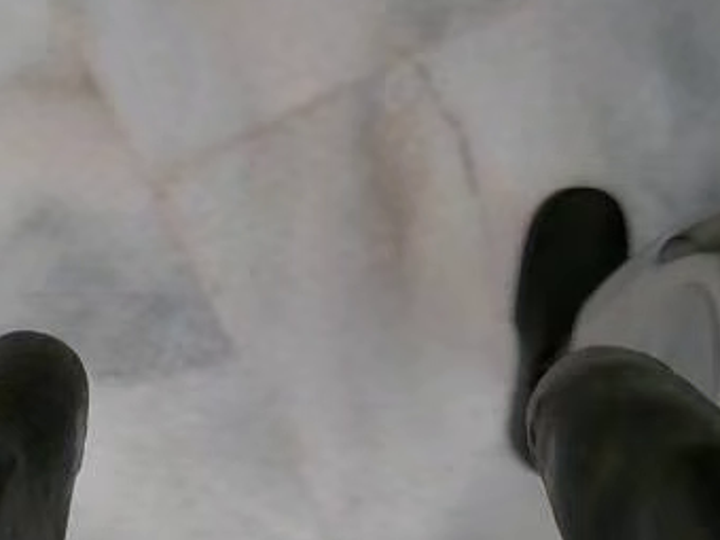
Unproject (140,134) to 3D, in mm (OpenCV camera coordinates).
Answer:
(-154, -95, 594)

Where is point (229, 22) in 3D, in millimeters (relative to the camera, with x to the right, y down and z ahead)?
(-90, -167, 589)

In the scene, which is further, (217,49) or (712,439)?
(217,49)

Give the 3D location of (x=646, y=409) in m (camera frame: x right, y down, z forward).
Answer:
(0.028, 0.014, 0.088)

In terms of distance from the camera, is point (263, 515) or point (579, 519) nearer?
point (579, 519)

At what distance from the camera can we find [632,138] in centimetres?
59.7

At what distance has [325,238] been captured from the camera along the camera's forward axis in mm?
602

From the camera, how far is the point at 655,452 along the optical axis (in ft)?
0.262

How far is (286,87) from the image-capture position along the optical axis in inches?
23.33

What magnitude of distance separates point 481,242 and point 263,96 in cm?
17.9

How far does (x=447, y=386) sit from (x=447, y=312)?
53mm

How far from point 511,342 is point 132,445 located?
284 millimetres

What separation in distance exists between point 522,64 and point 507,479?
284mm

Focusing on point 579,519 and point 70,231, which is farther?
point 70,231

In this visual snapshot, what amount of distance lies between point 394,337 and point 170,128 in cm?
21.4

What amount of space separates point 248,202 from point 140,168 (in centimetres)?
8.0

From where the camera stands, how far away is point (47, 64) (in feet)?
1.932

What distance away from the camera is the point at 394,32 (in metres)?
0.591

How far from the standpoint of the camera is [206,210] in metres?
0.600

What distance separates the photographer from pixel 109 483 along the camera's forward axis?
61.8cm

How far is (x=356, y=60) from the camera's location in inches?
23.26
